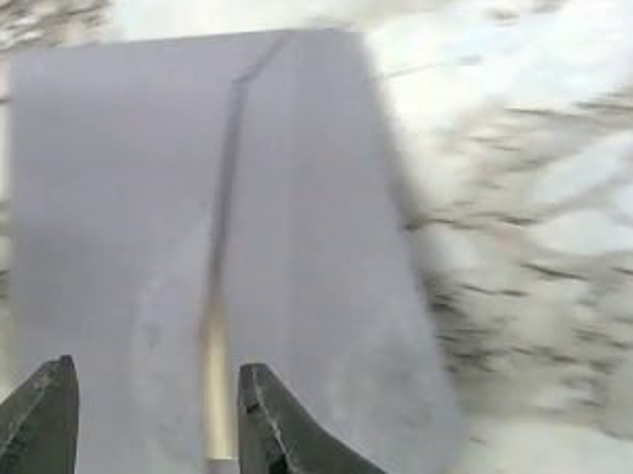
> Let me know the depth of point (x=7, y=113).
The distance between the lens and point (x=7, y=113) is 298 mm.
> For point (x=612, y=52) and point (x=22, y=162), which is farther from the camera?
Given point (x=612, y=52) and point (x=22, y=162), the farther one from the lens is point (x=22, y=162).
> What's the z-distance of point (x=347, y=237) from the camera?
As far as I can tell, point (x=347, y=237) is 258 mm from the camera.
